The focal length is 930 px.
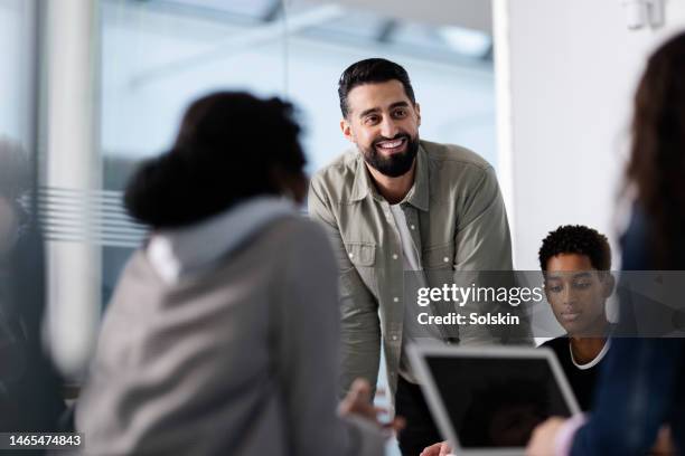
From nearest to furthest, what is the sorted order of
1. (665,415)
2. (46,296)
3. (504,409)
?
(665,415) → (504,409) → (46,296)

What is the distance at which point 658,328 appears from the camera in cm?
120

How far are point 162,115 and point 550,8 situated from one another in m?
1.68

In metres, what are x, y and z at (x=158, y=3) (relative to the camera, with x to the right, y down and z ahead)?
(-0.70, -0.85, 3.55)

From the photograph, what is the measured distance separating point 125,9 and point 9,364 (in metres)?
1.73

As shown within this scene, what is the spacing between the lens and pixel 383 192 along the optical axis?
266cm

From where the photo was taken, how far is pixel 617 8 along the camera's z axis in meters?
3.65

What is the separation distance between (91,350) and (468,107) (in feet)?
9.30

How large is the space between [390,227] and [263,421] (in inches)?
60.9

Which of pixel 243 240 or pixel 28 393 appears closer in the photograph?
pixel 243 240

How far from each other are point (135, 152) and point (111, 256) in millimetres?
399

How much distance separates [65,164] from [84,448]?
2.20 metres

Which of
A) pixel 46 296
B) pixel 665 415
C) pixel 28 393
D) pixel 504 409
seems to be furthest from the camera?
pixel 46 296

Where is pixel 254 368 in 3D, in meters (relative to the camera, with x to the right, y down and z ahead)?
(-0.10, 0.17, 1.10)

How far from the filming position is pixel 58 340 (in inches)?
126

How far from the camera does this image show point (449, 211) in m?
2.60

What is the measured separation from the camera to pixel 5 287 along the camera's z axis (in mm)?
2660

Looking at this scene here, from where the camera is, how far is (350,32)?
15.8 feet

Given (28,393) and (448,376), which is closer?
(448,376)

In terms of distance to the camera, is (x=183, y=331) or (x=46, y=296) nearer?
(x=183, y=331)

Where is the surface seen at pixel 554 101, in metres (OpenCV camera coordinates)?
(0.88, -0.53, 3.88)

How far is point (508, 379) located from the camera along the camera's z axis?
1.25 metres

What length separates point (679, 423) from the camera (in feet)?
3.49
